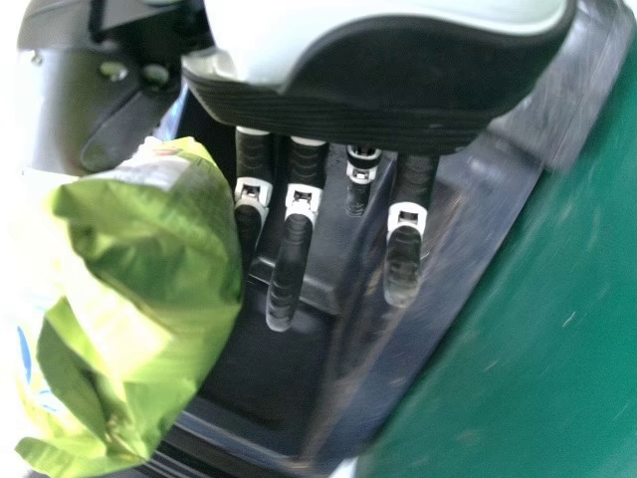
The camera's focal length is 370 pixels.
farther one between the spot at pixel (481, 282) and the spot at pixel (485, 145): The spot at pixel (481, 282)
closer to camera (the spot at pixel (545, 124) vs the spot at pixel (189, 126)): The spot at pixel (545, 124)
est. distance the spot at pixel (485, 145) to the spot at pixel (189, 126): 18.7 centimeters
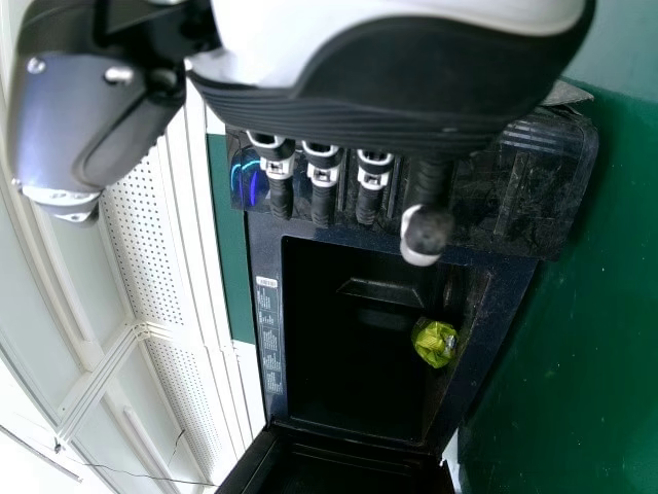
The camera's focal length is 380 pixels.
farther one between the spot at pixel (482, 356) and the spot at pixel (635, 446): The spot at pixel (482, 356)
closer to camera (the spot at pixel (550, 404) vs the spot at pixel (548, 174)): The spot at pixel (548, 174)
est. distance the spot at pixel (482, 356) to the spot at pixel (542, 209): 17.7 centimeters
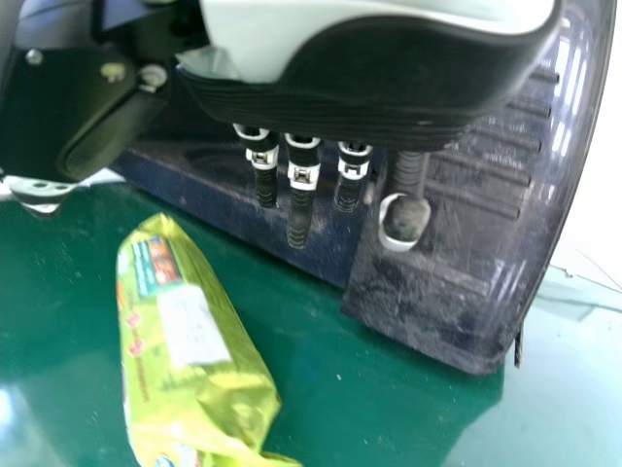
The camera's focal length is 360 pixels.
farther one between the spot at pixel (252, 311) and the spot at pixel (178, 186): The spot at pixel (178, 186)
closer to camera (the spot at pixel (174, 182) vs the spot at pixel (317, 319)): The spot at pixel (317, 319)
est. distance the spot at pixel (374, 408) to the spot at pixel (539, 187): 13.0 centimeters
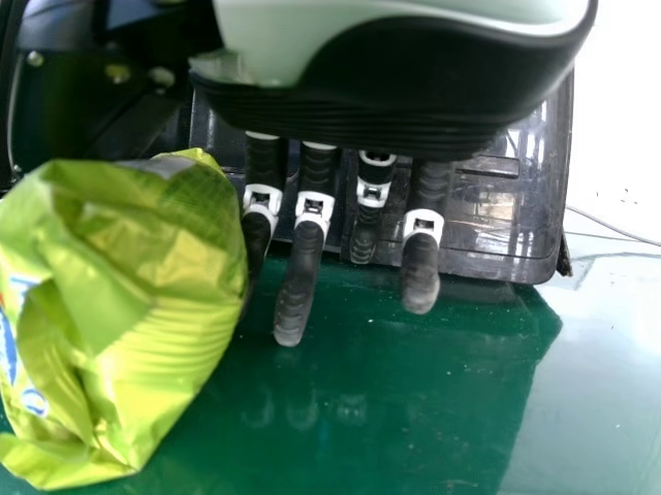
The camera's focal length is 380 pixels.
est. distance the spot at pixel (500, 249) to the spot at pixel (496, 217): 1.3 centimeters
